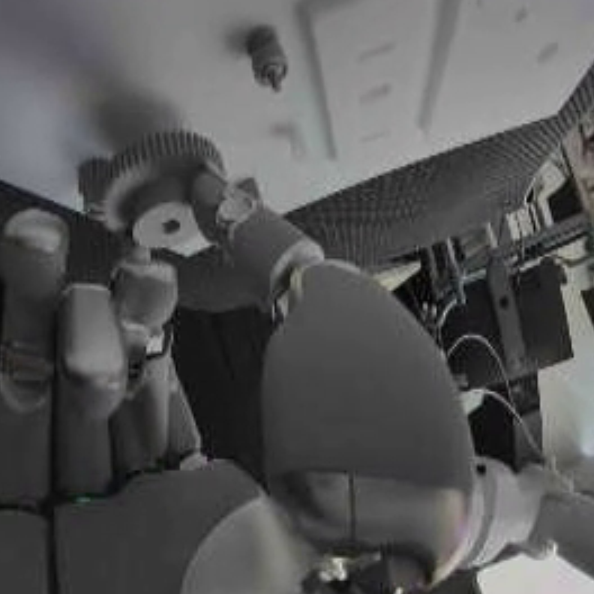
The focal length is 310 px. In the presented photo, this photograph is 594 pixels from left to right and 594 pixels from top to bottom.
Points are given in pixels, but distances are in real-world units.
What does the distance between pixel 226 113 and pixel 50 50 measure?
0.278 ft

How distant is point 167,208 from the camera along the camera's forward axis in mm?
112

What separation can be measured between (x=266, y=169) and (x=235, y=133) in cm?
4.6

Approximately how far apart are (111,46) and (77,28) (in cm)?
1.4

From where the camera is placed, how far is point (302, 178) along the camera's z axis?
0.224m

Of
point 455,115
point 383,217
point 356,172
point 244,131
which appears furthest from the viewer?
point 383,217

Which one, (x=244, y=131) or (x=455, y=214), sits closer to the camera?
(x=244, y=131)

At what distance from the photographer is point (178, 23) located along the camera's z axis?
0.275 feet

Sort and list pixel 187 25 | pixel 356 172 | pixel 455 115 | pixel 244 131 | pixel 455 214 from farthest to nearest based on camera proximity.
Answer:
pixel 455 214, pixel 356 172, pixel 455 115, pixel 244 131, pixel 187 25

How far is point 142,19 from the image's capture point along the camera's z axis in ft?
0.248

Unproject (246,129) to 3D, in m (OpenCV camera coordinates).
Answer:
(-0.024, -0.072, 0.152)

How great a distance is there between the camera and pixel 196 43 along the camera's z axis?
3.71 inches

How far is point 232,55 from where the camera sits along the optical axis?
0.106 metres

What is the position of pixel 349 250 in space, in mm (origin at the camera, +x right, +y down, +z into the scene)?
(84, -57, 482)

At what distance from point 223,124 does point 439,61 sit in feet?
0.390

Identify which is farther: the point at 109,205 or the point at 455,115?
the point at 455,115

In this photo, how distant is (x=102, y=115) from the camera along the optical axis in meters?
0.104

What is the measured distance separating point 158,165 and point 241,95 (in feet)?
0.167

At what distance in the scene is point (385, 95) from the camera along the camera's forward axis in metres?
0.152

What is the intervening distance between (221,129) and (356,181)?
0.141m

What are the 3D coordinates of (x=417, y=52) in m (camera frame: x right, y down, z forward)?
(0.064, -0.092, 0.128)

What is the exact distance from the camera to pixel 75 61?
0.075 metres
